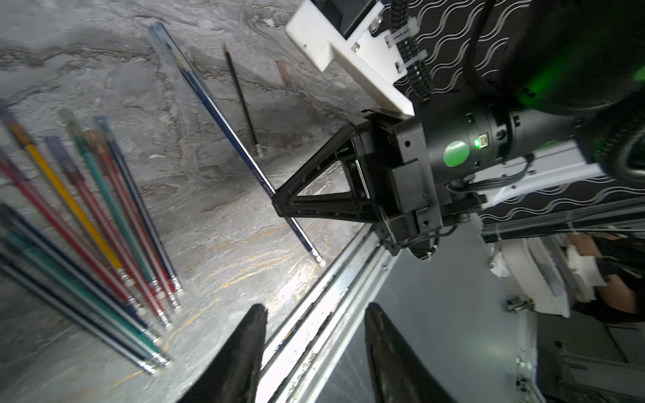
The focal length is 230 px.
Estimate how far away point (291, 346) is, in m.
0.277
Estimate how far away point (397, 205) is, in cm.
14.2
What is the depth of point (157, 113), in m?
0.273
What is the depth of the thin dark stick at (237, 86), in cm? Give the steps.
Actual size ~ 17.9 cm
Endpoints: (224, 46), (260, 156)
Size in pixels = sqrt((260 - 224)**2 + (156 - 46)**2) = 116 px
Distance from the camera = focal length * actual size / size in pixels = 230 * 17.9 / 116 = 35.5 cm
